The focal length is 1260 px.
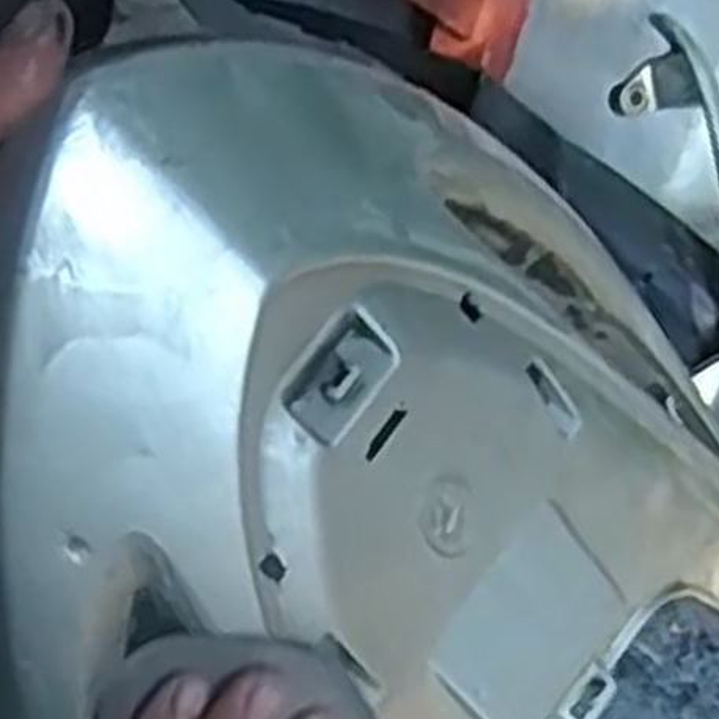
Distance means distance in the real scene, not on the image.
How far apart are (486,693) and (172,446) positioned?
5.83 inches

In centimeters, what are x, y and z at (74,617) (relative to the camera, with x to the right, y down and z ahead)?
(-7.7, 7.0, 33.2)

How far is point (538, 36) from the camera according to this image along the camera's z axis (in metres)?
1.062

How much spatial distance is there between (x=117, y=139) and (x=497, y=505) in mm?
165

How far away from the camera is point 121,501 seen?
1.064ft

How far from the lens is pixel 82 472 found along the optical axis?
0.319 meters

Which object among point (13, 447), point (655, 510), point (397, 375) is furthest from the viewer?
point (655, 510)

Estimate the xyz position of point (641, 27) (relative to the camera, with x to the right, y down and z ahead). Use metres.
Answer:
(0.211, -0.243, 0.996)

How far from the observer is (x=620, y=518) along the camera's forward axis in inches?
17.34

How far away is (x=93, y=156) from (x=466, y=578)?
0.174 meters

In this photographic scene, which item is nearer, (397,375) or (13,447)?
(13,447)

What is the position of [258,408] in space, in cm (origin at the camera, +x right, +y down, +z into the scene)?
(-2.6, 1.3, 33.0)

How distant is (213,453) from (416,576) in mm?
87

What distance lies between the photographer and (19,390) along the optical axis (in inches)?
12.26

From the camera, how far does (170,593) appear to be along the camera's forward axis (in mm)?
339

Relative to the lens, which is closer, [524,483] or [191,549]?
[191,549]

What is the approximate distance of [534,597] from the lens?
1.345 feet

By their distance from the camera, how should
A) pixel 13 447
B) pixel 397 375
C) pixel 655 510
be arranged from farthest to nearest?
1. pixel 655 510
2. pixel 397 375
3. pixel 13 447

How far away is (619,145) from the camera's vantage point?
1.046 metres

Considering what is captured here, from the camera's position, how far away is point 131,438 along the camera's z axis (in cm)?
32.0

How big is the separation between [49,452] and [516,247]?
0.679 feet

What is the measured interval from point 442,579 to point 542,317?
90mm
